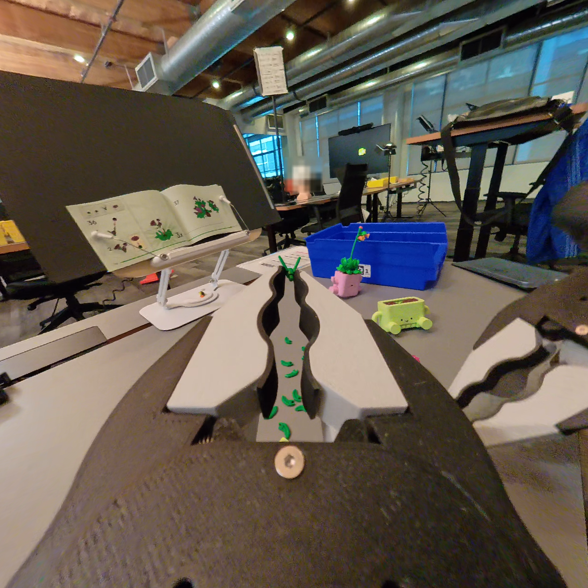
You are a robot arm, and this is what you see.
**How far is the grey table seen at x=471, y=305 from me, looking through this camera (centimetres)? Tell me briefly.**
Estimated at 44 centimeters.

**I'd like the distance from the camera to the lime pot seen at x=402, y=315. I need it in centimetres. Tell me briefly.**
About 37 centimeters.

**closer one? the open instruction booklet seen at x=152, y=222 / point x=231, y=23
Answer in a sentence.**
I'd say the open instruction booklet seen at x=152, y=222.

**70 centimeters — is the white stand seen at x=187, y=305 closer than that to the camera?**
yep

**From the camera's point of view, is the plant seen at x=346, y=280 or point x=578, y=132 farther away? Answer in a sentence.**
That's point x=578, y=132.

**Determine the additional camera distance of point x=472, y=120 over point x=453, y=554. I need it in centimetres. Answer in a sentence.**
It's 125 centimeters deeper.

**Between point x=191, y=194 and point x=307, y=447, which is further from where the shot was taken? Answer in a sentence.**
My answer is point x=191, y=194.

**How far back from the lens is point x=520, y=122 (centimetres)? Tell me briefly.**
About 120 centimeters.

